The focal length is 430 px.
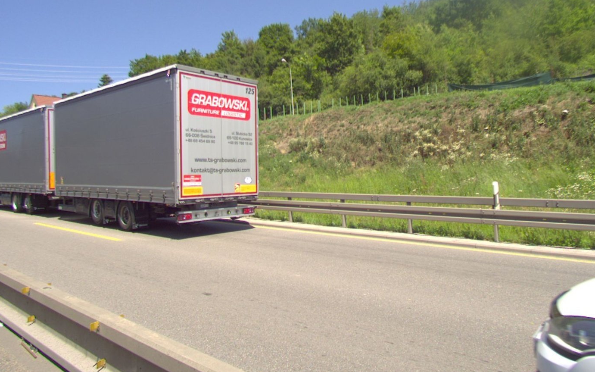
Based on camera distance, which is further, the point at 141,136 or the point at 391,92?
the point at 391,92

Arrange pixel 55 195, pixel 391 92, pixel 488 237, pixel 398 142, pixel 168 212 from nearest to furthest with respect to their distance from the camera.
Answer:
pixel 488 237 → pixel 168 212 → pixel 55 195 → pixel 398 142 → pixel 391 92

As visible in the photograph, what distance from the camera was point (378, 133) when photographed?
2588 cm

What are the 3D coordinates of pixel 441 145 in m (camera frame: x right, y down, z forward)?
(7.48, -2.04, 22.11)

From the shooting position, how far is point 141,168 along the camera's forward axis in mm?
11038

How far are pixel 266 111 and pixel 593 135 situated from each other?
626 inches

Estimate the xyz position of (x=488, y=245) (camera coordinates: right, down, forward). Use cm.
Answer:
(369, 112, 831)

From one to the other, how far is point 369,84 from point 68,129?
32015 millimetres

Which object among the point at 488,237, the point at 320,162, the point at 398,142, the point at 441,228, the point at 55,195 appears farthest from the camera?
the point at 320,162

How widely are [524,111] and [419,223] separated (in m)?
15.3

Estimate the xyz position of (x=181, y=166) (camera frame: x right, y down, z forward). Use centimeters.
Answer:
(-264, -43, 978)

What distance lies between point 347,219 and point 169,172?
609 cm

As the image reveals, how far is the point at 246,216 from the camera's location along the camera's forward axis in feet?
33.6

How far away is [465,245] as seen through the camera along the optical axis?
28.2 ft

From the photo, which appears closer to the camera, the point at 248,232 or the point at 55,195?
the point at 248,232

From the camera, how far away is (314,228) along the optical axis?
37.9 feet

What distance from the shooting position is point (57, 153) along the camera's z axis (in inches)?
581

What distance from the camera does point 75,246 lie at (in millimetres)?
9699

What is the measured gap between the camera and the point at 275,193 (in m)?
10.7

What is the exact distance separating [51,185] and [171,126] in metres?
7.91

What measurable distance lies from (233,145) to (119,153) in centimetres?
420

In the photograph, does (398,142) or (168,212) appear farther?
(398,142)

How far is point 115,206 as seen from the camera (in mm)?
12310
